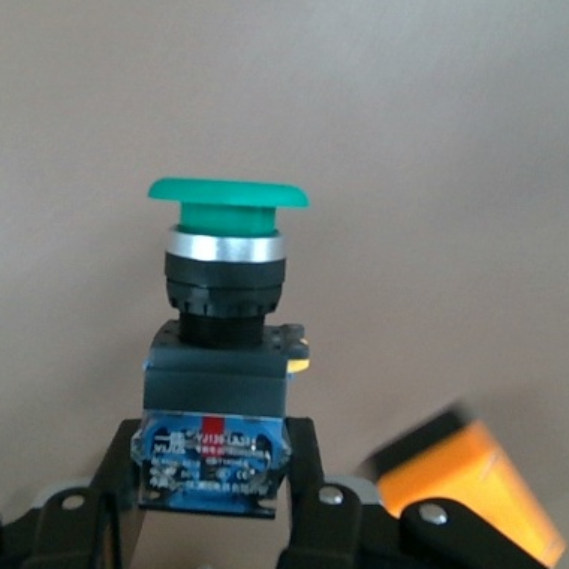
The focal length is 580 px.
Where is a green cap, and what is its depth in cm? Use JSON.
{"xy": [225, 193], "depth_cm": 12.9}
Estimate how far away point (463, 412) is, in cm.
37.6
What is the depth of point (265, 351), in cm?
13.4
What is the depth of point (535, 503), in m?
0.39
